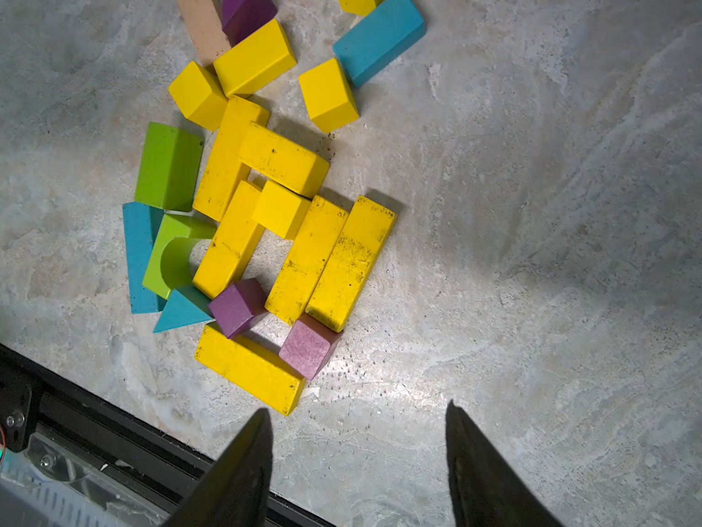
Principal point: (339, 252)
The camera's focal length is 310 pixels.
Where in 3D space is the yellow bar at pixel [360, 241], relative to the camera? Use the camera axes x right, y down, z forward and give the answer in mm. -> (7, -5, 221)
